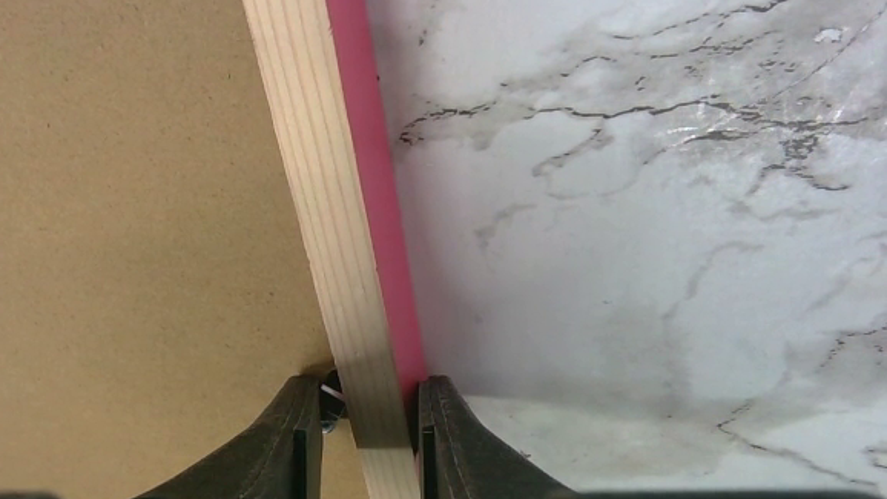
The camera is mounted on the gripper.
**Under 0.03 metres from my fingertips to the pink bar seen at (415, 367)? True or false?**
true

